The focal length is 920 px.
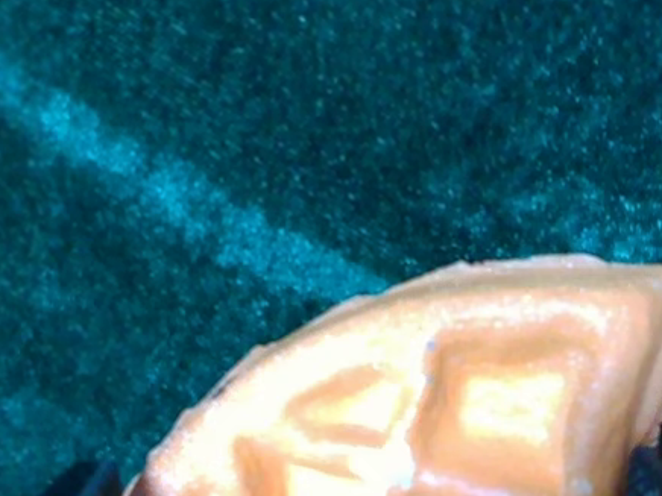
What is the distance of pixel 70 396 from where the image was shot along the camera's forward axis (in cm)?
15.1

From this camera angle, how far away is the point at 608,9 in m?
0.140

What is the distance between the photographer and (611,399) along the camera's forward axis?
4.54 inches

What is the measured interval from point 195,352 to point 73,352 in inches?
0.77

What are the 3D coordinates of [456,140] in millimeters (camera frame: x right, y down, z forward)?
(19, -17, 144)

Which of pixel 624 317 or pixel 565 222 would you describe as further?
pixel 565 222

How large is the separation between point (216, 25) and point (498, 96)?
44 mm

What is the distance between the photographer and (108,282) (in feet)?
0.487

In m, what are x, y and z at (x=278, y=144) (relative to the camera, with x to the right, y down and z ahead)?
(-0.008, -0.016, 0.145)

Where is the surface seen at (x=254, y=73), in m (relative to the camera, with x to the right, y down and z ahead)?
(-0.012, -0.027, 0.143)

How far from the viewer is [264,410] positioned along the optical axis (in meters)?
0.119

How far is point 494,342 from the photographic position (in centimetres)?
11.7

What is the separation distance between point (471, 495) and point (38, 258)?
78 millimetres

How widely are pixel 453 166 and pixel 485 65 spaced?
0.016m

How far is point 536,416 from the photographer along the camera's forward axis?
4.59 inches

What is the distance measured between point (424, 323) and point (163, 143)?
5.4 centimetres

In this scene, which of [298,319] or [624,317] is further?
[298,319]

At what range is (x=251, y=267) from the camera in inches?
5.80

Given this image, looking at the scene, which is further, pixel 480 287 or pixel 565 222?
pixel 565 222

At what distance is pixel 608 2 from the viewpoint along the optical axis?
5.52 inches
